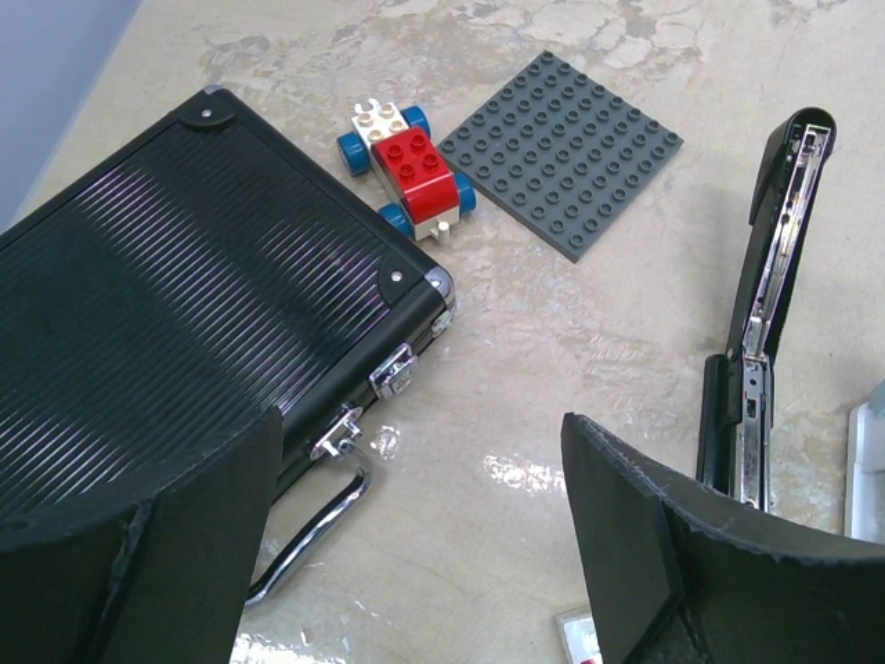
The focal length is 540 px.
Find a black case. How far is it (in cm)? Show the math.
Pixel: (203, 284)
Endpoints: (33, 213), (299, 474)
Size in pixels = √((299 − 33)² + (474 − 213)²) = 373 px
Actual size ≈ 20.5 cm
Depth = focal length × actual size / size in pixels = 540 × 20.5 / 373 = 29.7 cm
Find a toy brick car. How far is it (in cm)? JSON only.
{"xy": [389, 141], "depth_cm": 33.2}
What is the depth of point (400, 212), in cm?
33.7
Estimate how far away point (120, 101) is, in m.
0.398
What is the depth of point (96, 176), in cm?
30.1
